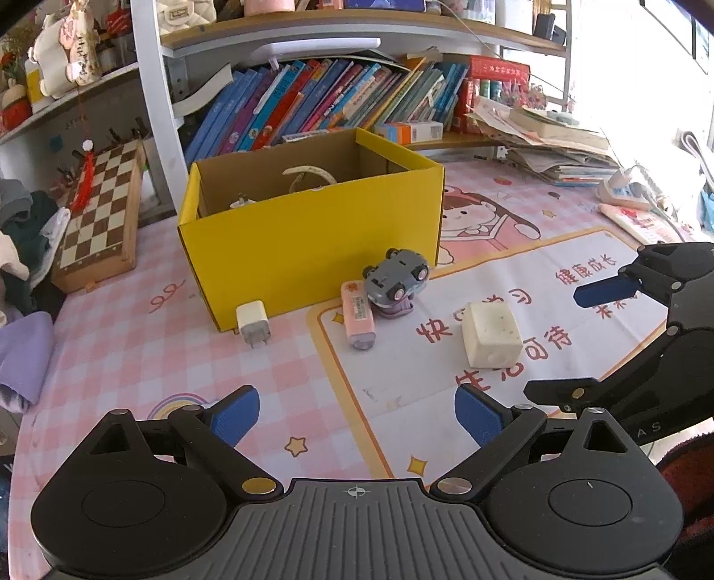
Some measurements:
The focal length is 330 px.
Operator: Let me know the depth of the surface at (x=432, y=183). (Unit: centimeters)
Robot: 29.1
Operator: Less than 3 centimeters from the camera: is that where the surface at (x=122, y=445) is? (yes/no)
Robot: No.
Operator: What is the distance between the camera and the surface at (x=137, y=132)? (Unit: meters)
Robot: 0.580
